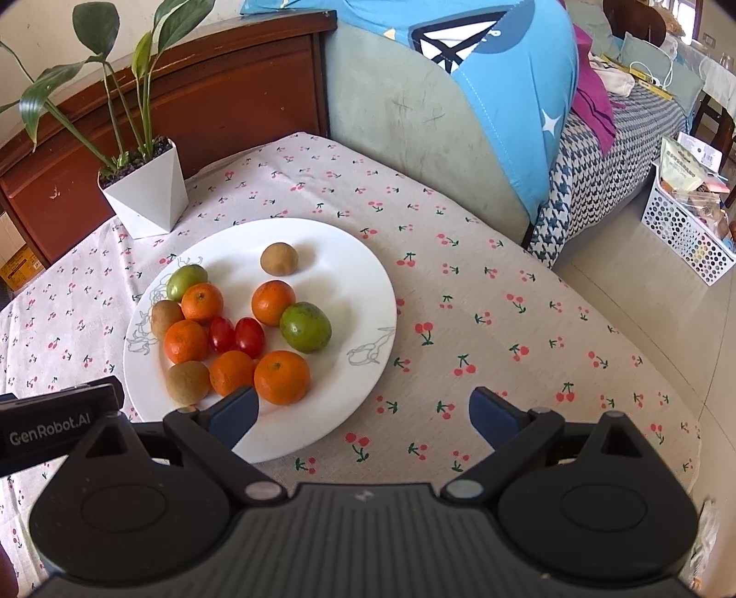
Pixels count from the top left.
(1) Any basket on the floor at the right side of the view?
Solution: Yes, a white one.
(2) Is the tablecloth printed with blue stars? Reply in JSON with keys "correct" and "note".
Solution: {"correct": false, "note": "the tablecloth has a red cherry print, not blue stars"}
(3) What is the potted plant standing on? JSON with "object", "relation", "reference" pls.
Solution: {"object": "potted plant", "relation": "on", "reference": "cloth-covered table"}
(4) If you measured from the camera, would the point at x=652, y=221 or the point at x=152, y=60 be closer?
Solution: It looks like the point at x=152, y=60 is nearer.
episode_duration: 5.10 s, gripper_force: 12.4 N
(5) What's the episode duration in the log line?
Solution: The episode duration is 5.10 s.
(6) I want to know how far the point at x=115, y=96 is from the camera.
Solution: 23.7 cm or so.
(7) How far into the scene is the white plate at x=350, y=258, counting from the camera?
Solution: I'd estimate 25.9 cm.
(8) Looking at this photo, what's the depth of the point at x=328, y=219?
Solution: It's 30.9 cm away.
